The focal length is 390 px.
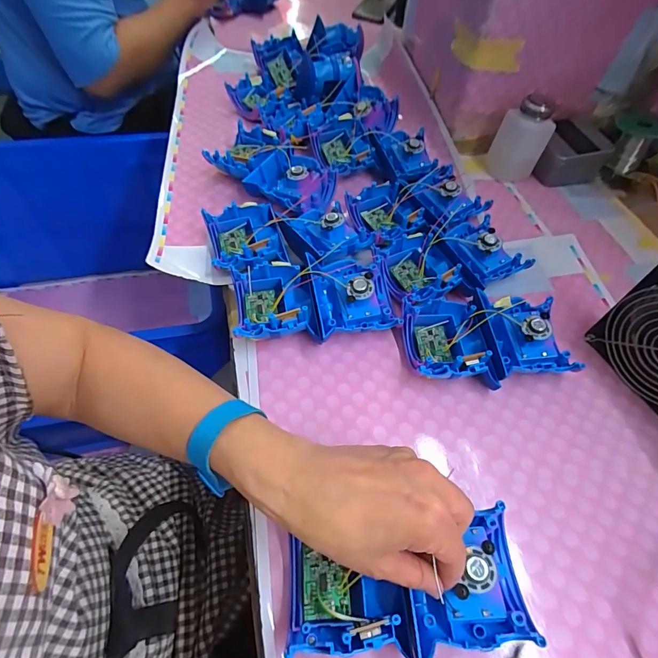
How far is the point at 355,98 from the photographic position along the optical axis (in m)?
0.589

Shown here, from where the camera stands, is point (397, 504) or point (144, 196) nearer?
point (397, 504)

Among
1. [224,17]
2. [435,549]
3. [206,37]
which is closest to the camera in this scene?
[435,549]

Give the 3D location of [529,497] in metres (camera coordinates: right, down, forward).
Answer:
(0.164, 0.138, 0.317)

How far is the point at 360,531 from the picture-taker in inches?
8.07

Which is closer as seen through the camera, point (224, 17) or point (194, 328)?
point (194, 328)

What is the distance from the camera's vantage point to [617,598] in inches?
10.93

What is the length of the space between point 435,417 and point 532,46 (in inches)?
19.41

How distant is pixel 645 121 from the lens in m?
0.556

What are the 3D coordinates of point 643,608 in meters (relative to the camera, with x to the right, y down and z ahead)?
(0.224, 0.198, 0.274)

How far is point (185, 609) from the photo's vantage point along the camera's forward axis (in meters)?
0.373

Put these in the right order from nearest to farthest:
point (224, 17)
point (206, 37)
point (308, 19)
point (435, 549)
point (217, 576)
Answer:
point (435, 549)
point (217, 576)
point (206, 37)
point (224, 17)
point (308, 19)

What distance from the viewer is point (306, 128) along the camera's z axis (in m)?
0.527

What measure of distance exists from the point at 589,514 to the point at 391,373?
0.632ft

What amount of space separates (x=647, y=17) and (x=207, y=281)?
63.7 centimetres

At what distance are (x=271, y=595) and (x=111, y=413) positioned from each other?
0.169 meters

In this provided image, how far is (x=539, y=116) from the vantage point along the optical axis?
0.507 meters

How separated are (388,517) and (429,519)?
0.021m

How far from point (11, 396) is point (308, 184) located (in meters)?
0.371

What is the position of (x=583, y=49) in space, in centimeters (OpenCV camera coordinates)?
(33.5, -36.7, 51.9)

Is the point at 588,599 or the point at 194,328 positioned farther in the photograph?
the point at 194,328

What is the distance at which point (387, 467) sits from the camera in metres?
0.223

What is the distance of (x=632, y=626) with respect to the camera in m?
0.269
